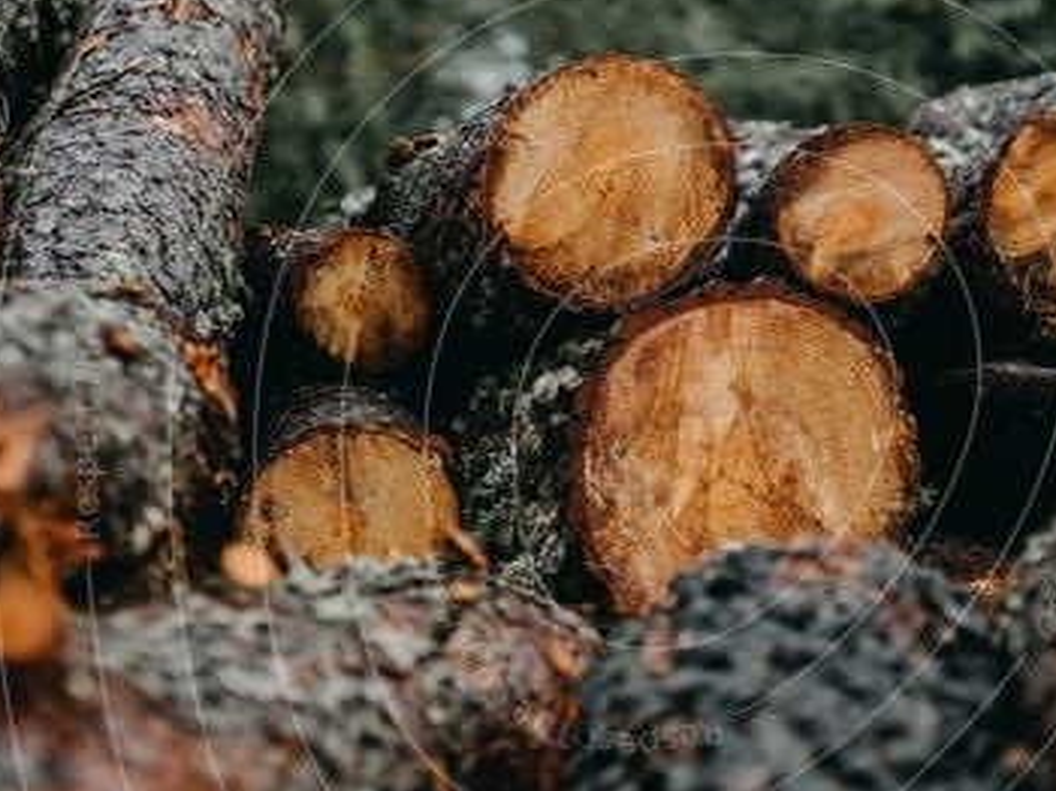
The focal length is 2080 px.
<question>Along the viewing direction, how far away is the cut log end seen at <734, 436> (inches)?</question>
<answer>66.2 in.</answer>
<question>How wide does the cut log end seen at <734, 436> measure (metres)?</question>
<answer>0.279 m.</answer>
